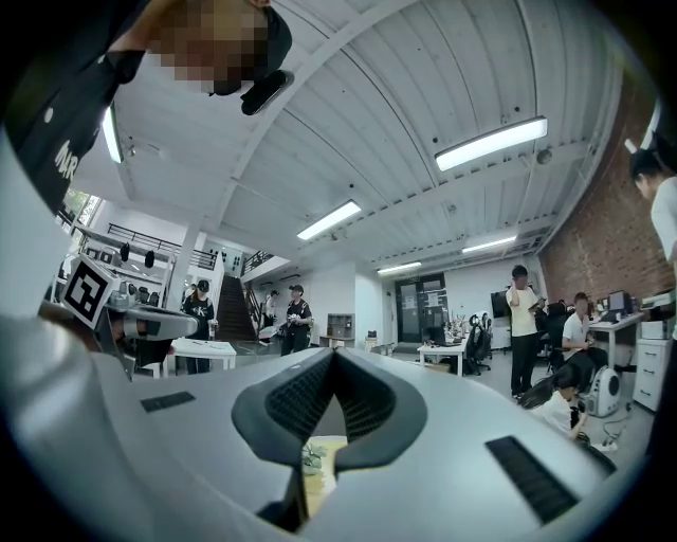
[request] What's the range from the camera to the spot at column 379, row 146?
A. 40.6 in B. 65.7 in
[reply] B. 65.7 in
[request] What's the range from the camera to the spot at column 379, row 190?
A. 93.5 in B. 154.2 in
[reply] A. 93.5 in
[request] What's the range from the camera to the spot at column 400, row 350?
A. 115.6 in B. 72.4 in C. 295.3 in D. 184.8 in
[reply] D. 184.8 in
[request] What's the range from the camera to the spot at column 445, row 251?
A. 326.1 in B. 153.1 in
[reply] B. 153.1 in
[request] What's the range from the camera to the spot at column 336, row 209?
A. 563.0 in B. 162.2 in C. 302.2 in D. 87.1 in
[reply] D. 87.1 in
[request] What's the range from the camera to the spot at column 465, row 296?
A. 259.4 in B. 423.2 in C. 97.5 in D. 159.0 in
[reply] D. 159.0 in
